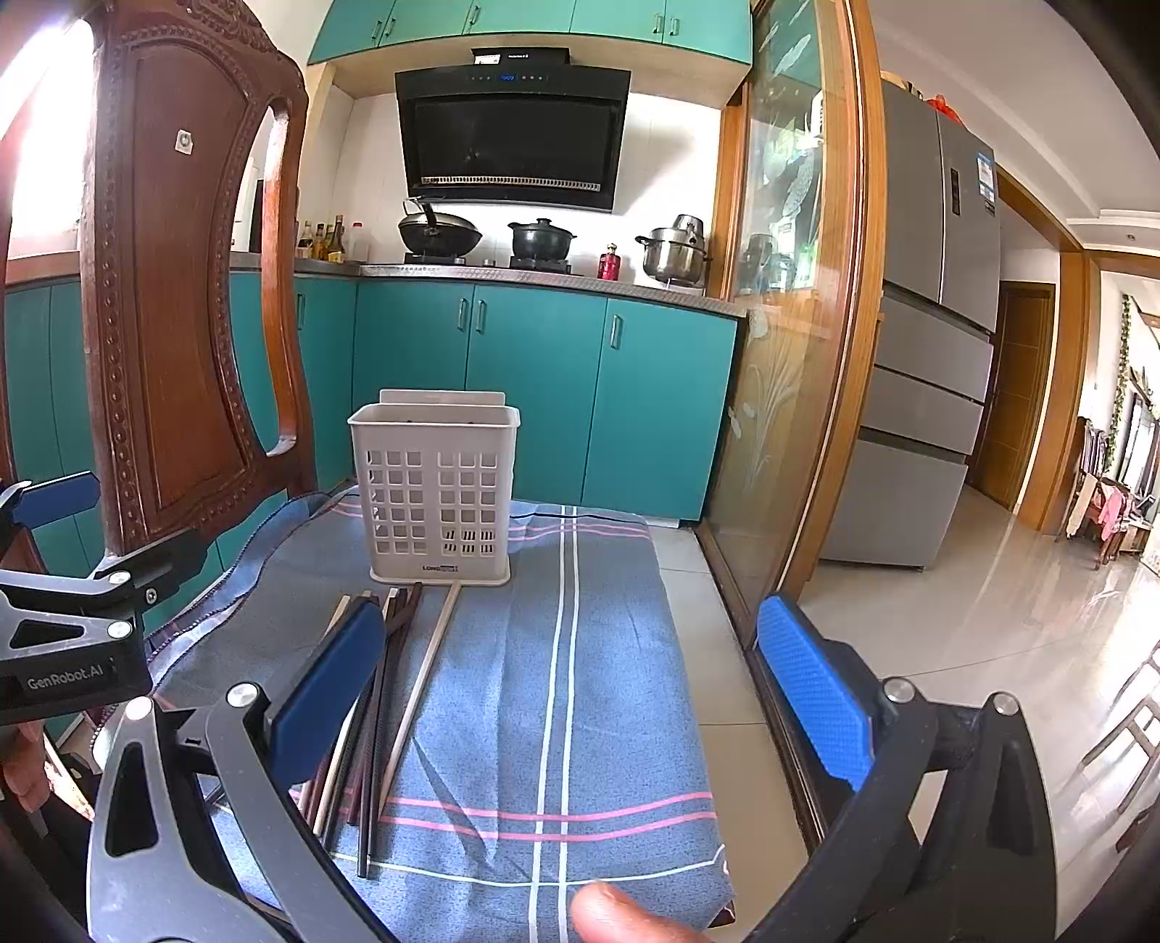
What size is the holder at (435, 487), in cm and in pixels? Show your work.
Real size ≈ 18.4 cm
Opposite edges: (430, 585), (434, 390)
Size in the image = sqrt((434 - 430)^2 + (585 - 390)^2) = 195 px
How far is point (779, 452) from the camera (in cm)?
99.6
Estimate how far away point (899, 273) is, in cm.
104.3
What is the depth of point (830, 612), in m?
1.14
